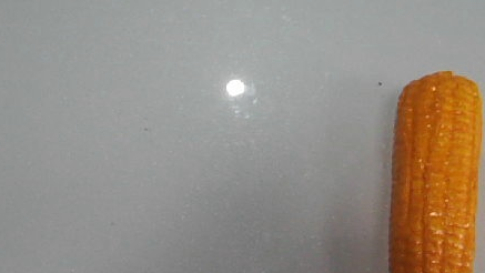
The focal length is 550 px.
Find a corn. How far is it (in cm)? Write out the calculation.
Location: (438, 117)
Edge pixels: (392, 206), (475, 210)
Span in pixels = sqrt((475 - 392)^2 + (210 - 206)^2) = 83 px
Physical span ≈ 3.8 cm
Distance = focal length * physical span / span in pixels = 550 * 3.8 / 83 = 25.2 cm
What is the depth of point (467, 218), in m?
0.25
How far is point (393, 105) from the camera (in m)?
0.32
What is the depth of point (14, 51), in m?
0.34
